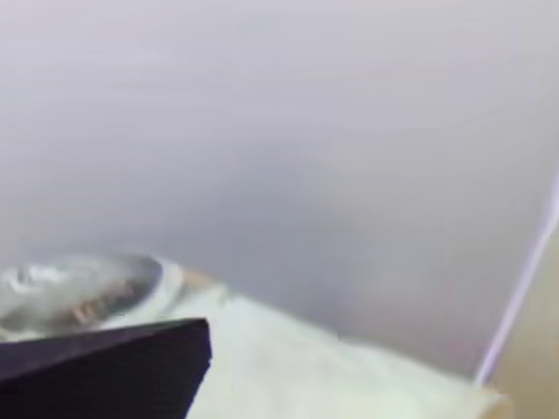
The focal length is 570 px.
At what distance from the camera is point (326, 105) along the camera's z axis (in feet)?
1.804

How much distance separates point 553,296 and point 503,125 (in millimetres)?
308

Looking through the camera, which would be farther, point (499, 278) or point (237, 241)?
point (499, 278)

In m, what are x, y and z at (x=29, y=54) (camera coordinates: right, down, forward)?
(-0.240, -0.140, 0.486)

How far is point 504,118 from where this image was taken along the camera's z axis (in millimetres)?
580

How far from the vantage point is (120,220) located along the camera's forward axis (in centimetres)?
59.1

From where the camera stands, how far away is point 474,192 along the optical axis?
627 mm

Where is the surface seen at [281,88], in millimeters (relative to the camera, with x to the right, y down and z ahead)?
(1, -114, 536)

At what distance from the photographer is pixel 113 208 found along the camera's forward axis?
0.583 metres

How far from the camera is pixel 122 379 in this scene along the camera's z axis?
0.079m

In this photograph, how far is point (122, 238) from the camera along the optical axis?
60.3 cm

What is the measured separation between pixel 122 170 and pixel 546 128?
1.521ft

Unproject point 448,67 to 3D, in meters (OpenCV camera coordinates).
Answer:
(0.166, -0.143, 0.541)

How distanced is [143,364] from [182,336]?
12 millimetres

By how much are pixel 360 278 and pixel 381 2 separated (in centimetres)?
32.6

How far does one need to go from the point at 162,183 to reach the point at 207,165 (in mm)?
51

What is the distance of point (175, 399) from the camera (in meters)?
0.093

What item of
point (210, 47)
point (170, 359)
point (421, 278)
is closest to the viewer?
point (170, 359)

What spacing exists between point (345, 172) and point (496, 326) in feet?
1.172

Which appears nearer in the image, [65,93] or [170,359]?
[170,359]

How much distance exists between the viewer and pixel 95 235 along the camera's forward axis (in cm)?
59.7

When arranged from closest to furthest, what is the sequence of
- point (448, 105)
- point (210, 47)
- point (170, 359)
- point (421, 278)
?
point (170, 359) → point (210, 47) → point (448, 105) → point (421, 278)

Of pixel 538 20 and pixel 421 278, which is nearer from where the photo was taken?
pixel 538 20
